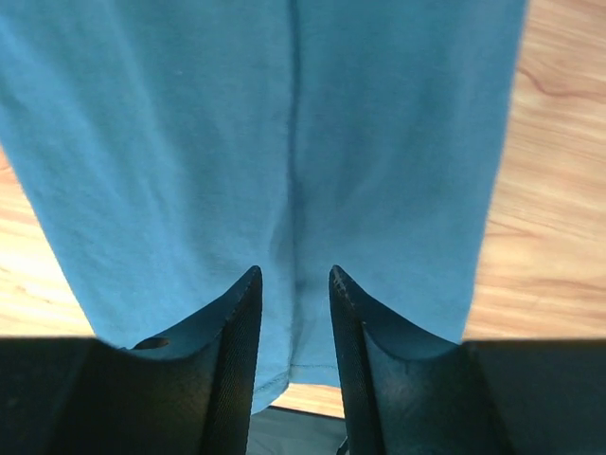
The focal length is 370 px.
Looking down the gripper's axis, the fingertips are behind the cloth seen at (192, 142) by 0.04 m.
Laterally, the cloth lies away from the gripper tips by 0.04 m left.
